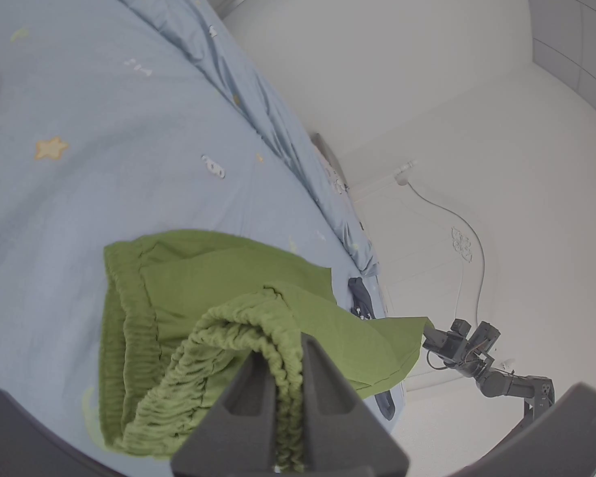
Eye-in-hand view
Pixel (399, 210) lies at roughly 1364 mm from the camera.
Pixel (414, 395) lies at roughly 891 mm from the camera.
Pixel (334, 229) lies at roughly 803 mm from the camera.
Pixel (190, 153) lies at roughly 283 mm from the camera.
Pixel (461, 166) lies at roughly 1202 mm from the camera.
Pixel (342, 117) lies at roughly 1600 mm from the camera.
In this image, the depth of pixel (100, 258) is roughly 134 mm.
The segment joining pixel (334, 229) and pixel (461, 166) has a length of 1165 mm.
